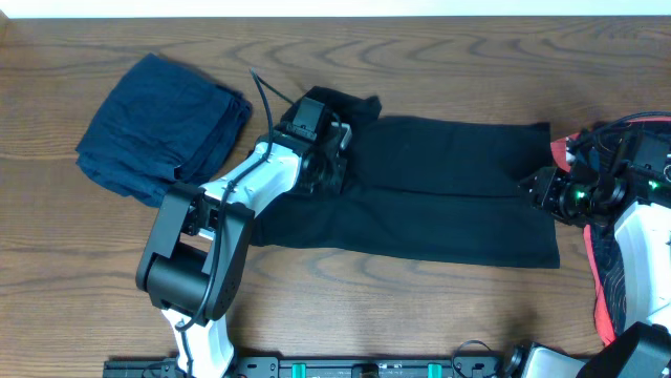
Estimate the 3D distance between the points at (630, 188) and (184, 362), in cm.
60.4
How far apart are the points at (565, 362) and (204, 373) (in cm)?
46.1
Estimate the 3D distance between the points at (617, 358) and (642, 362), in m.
0.023
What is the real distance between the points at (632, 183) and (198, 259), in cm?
50.1
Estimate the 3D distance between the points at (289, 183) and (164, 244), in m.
0.210
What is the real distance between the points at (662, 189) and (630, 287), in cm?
13.8
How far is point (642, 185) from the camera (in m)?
0.558
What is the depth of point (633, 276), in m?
0.500
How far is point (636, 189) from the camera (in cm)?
55.1
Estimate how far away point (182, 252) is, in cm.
50.5
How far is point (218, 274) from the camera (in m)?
0.481
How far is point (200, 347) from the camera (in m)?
0.582
